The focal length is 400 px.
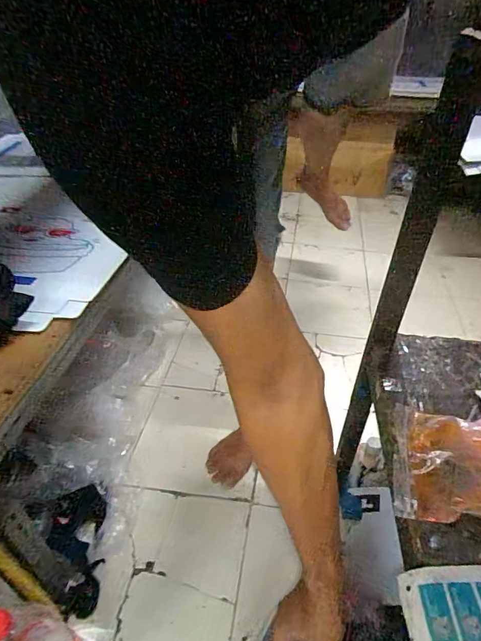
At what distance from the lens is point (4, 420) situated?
21.47 inches

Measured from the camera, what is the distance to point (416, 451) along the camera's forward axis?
1.254ft

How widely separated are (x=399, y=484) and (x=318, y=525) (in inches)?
3.57

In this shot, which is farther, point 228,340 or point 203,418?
point 203,418

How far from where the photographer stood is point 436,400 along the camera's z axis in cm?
46.6

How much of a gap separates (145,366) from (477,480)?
36.00 inches

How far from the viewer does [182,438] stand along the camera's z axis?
965 millimetres

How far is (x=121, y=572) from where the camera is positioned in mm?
725

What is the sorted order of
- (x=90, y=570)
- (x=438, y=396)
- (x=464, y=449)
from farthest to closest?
1. (x=90, y=570)
2. (x=438, y=396)
3. (x=464, y=449)

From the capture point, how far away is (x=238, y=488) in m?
0.859

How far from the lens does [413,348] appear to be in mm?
535

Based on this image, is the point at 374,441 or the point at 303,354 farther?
the point at 374,441

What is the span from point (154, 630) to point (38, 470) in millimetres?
348

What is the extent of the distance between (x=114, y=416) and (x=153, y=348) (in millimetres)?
299

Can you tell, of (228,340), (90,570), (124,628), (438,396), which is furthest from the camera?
(90,570)

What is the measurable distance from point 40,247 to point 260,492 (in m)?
0.690

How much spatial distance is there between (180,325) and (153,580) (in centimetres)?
72.7

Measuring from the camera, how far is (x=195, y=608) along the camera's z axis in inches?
26.72

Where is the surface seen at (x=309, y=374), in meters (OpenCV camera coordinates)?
(0.060, 0.048, 0.343)

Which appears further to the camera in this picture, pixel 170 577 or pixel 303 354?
pixel 170 577

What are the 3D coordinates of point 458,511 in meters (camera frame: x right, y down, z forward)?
(0.200, 0.175, 0.344)

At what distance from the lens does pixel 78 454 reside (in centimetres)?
82.6

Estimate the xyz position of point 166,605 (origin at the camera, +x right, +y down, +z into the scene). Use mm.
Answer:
(-132, 507, 683)
